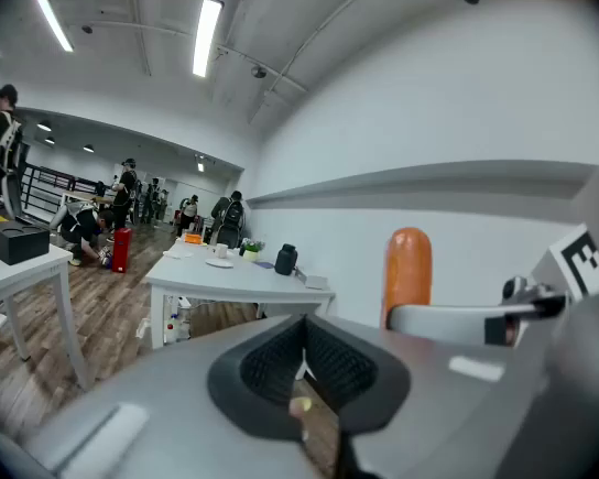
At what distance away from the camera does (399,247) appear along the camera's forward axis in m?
0.135

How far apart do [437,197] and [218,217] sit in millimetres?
2402

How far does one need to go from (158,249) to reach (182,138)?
7.254 ft

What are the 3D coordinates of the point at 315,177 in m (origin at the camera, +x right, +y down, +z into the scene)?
(0.128, -0.490, 1.262)

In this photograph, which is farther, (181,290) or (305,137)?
(305,137)

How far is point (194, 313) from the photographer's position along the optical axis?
4.517 feet

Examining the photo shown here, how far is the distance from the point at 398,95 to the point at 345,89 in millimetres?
690

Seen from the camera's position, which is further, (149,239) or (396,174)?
(149,239)

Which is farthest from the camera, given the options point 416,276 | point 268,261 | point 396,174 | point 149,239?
point 149,239

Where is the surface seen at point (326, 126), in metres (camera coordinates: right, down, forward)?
(0.243, -1.007, 1.286)

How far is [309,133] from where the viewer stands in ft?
4.939

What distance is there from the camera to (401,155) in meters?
0.688

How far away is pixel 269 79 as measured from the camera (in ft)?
5.939

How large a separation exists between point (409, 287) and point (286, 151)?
210.3 cm

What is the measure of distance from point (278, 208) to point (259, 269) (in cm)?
111.0

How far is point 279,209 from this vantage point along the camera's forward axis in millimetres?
2027

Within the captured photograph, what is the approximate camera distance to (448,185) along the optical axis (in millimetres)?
616

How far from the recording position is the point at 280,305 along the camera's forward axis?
1.470 metres

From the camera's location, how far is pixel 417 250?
12.5 centimetres

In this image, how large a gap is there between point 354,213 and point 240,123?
3.221 meters

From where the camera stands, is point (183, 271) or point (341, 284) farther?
point (341, 284)

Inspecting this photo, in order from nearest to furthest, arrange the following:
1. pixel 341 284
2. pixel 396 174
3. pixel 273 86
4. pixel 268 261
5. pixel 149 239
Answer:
pixel 396 174, pixel 341 284, pixel 268 261, pixel 273 86, pixel 149 239

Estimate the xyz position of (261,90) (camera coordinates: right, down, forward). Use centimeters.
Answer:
(-62.3, -245.0, 212.4)
